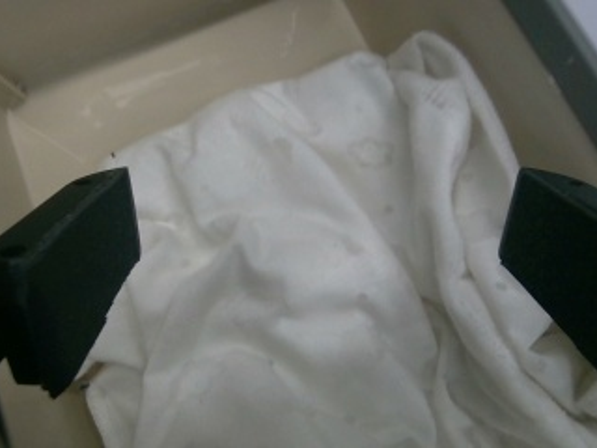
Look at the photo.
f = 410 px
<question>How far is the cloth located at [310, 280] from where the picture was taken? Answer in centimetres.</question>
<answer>13.0 centimetres, roughly.</answer>
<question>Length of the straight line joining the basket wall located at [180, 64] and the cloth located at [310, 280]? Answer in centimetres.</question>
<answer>It comes to 13.2 centimetres.</answer>
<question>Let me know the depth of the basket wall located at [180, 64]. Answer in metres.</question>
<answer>0.197 metres, roughly.</answer>
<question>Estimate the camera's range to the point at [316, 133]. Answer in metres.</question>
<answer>It's 0.160 metres away.</answer>
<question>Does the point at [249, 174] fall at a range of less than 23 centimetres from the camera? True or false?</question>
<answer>True</answer>
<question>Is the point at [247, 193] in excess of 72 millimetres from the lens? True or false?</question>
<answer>True</answer>
